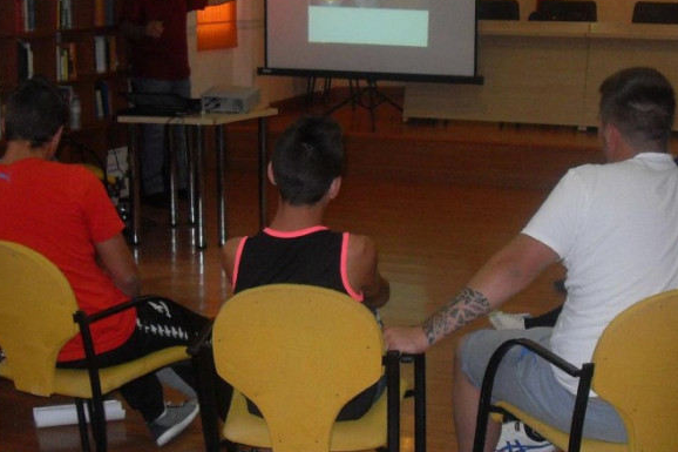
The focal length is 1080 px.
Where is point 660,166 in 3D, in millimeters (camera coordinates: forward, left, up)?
(2565, -771, 143)

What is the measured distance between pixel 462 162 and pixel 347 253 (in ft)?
18.4

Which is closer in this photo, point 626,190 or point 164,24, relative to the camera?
point 626,190

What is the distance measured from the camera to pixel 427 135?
8.41 meters

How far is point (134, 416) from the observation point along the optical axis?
3.78 metres

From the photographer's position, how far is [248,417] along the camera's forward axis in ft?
8.77

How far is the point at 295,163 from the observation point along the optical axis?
2759 millimetres

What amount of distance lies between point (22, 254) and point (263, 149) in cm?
357

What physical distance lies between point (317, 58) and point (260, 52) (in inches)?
65.2

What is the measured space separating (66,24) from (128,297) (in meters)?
4.59

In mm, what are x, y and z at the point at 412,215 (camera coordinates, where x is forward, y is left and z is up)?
(7061, -479, 69)

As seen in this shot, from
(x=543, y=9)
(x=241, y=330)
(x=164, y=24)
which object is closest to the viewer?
(x=241, y=330)

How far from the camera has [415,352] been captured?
2483 millimetres

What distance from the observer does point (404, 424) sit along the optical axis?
370cm

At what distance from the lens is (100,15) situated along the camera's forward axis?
25.1 ft

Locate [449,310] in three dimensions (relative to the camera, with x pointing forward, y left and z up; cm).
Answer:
(251, -26, -20)

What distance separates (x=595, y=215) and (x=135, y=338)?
56.0 inches

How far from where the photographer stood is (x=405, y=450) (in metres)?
3.47

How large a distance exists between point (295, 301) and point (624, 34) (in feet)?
21.2

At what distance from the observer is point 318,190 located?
276 centimetres

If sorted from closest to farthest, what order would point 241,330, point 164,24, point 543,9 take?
point 241,330, point 164,24, point 543,9

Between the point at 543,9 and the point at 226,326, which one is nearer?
the point at 226,326
